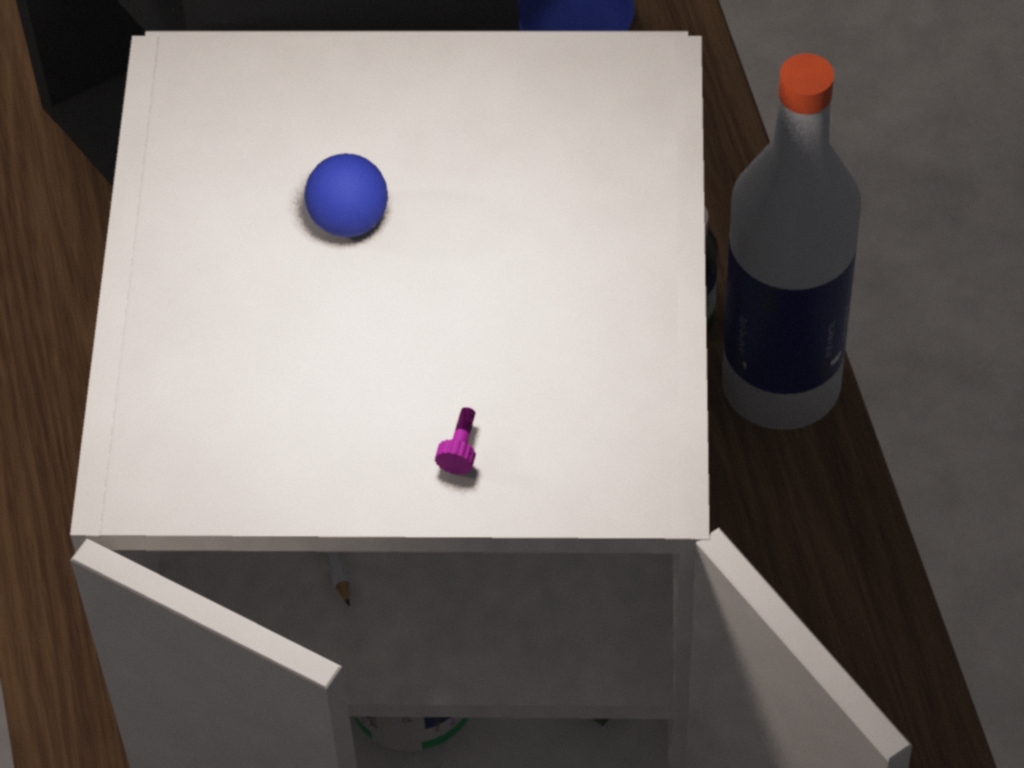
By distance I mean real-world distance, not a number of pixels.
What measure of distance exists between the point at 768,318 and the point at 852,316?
4.098 feet

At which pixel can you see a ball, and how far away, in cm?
(346,195), 151.3 cm

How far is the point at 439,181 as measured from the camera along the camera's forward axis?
5.133ft

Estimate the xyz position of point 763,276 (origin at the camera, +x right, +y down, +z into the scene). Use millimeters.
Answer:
(148, -63, 1769)

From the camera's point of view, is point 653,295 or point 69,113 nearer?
point 653,295

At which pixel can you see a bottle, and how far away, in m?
[791,262], 1.749 m

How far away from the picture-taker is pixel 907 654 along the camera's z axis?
5.909 feet

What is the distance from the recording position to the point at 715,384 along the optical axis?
6.283ft

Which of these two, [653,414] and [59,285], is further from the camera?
[59,285]

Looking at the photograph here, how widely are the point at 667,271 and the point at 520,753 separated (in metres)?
0.36

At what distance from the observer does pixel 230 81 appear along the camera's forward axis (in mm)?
1607

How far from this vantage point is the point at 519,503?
1452 millimetres

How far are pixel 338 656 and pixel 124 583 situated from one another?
0.20 m

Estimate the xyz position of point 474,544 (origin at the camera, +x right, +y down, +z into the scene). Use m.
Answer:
(-0.018, 0.077, 1.447)

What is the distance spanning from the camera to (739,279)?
5.881 ft

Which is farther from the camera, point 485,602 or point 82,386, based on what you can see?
point 82,386

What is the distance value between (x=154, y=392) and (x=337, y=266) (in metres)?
0.12

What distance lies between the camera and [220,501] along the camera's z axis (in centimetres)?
145.7

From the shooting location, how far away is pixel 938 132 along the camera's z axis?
10.381ft
